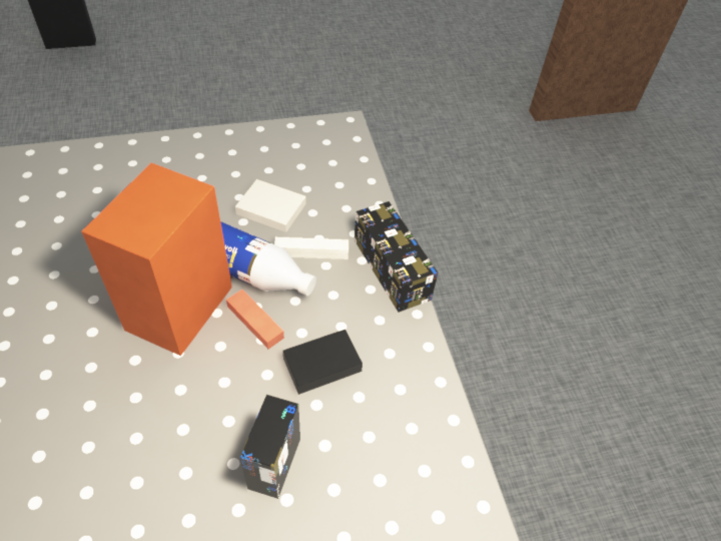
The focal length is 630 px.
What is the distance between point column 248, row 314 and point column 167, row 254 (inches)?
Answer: Approximately 7.3 inches
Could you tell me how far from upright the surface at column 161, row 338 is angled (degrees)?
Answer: Approximately 0 deg
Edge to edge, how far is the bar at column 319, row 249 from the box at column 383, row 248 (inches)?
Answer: Approximately 0.6 inches
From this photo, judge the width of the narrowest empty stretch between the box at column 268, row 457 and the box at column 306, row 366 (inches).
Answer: Approximately 2.2 inches
